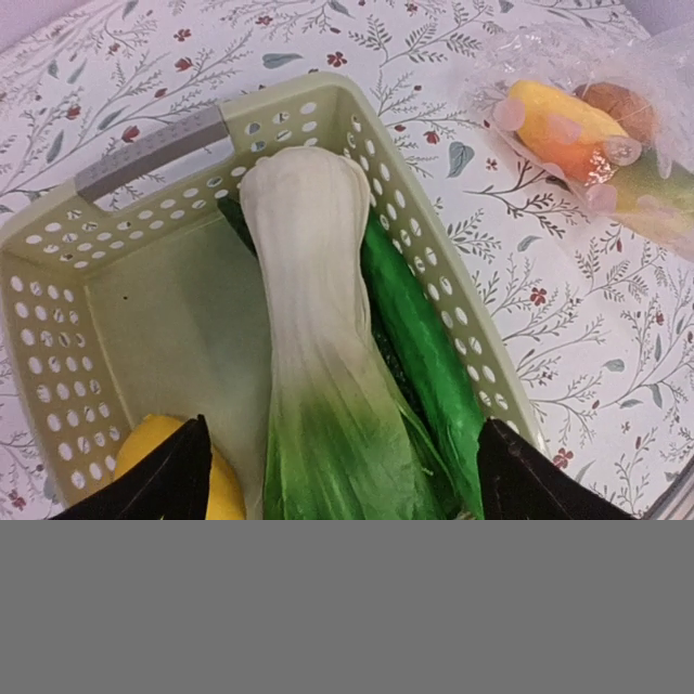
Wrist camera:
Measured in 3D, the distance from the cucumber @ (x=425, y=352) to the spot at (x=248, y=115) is 0.138 m.
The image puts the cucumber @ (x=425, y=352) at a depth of 0.167 m.
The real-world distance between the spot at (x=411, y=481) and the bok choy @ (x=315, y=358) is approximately 0.070 m.
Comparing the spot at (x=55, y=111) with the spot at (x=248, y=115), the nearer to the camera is the spot at (x=248, y=115).
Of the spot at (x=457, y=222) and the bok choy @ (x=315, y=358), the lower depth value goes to the bok choy @ (x=315, y=358).
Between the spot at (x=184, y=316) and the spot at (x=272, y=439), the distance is 0.098 m.
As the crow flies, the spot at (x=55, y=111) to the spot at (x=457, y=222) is 0.347 m.
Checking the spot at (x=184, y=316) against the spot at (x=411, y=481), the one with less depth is the spot at (x=411, y=481).
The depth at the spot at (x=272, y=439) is 0.153 m.
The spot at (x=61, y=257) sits 0.173 m from the camera.
